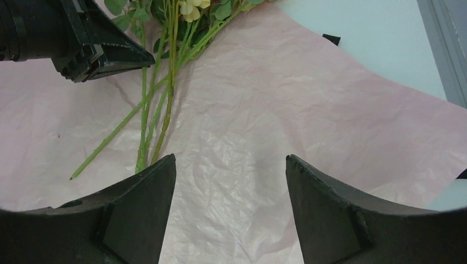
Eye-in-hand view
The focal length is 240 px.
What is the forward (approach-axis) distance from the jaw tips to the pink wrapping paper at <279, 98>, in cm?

15.4 centimeters

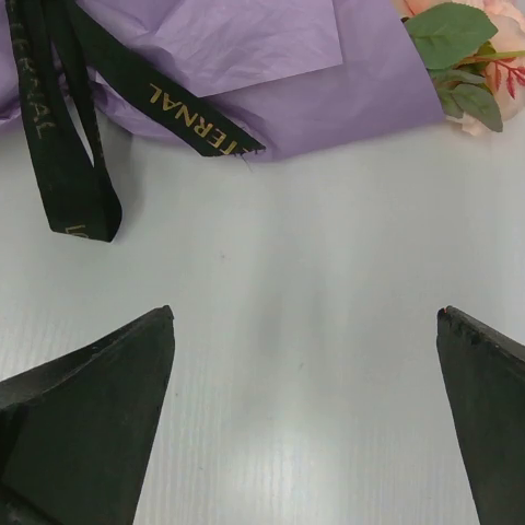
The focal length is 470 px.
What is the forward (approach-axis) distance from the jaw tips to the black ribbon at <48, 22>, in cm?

13.8 centimeters

